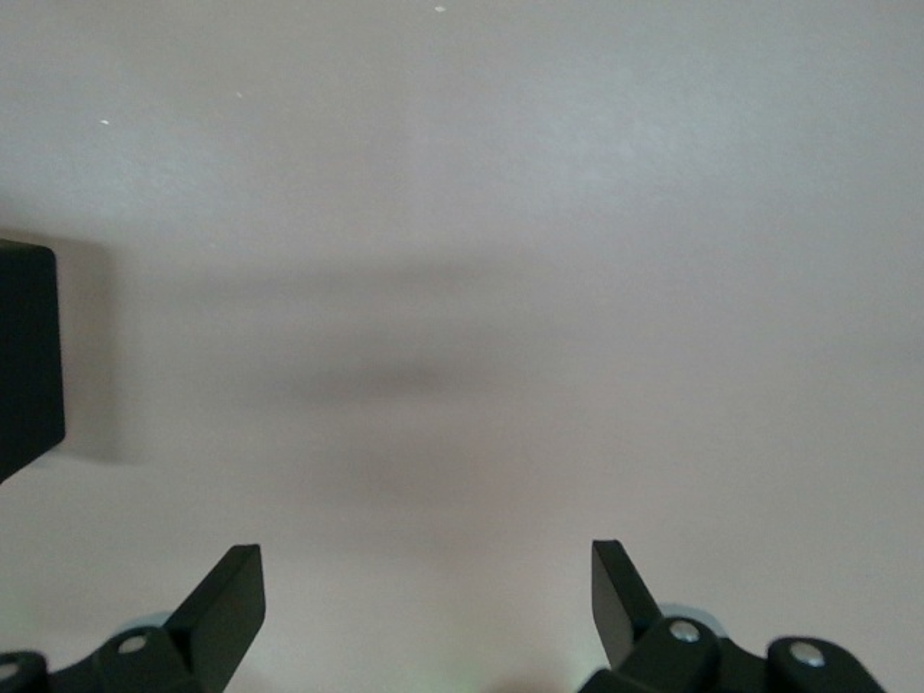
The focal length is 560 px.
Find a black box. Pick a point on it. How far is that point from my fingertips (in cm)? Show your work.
Where the fingertips would meet: at (428, 552), depth ≈ 16.4 cm
Black box: at (31, 332), depth ≈ 53.5 cm
Forward = object depth - fingertip depth = 53.5 - 16.4 = 37.1 cm
Right of the fingertips ≈ -40.9 cm
Down from the fingertips ≈ -7.5 cm
Straight-line distance = sqrt(forward^2 + right^2 + down^2) = sqrt(37.1^2 + (-40.9)^2 + (-7.5)^2) = 55.7 cm
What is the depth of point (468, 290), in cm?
53.7
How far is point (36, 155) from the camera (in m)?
0.540
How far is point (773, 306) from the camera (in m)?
0.515
